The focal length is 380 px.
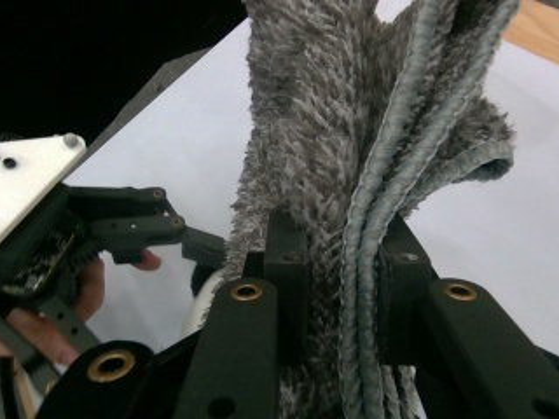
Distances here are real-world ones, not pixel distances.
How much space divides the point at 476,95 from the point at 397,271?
0.131 ft

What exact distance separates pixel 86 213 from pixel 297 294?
0.173m

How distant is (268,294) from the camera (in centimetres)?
6.9

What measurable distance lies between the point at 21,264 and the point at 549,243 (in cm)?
29.3

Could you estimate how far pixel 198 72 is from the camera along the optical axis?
42.4 cm

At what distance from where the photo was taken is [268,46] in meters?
0.092

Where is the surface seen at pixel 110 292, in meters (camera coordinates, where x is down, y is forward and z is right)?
(0.075, 0.352, -0.153)

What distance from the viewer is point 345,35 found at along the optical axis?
8.2 cm

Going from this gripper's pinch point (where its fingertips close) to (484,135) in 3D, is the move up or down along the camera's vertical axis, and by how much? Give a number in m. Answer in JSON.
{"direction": "up", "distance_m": 0.022}

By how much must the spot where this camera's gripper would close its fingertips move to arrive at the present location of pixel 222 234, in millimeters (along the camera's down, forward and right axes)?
(15, 218, -63)

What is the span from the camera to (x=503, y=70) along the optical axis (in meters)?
0.297

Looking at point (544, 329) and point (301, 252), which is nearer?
point (301, 252)

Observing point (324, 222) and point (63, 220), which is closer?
point (324, 222)

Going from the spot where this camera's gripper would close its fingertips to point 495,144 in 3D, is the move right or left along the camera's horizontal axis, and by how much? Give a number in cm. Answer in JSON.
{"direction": "right", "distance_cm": 2.9}

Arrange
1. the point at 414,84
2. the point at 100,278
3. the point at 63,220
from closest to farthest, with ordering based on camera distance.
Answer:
the point at 414,84 < the point at 63,220 < the point at 100,278

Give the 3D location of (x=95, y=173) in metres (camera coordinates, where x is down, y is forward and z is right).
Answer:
(-0.039, 0.417, -0.197)

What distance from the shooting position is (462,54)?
0.073 meters

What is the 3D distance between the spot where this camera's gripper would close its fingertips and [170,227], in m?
0.134

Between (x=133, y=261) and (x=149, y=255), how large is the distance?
13 millimetres

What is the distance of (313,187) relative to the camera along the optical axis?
85mm

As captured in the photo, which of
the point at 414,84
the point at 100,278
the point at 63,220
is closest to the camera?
the point at 414,84

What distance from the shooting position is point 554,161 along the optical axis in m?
0.256

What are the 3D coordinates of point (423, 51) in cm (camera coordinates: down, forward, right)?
(-3.1, 7.1, 2.8)

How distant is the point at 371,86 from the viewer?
8.2 centimetres

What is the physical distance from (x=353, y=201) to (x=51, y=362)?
0.550 feet

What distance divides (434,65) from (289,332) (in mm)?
60
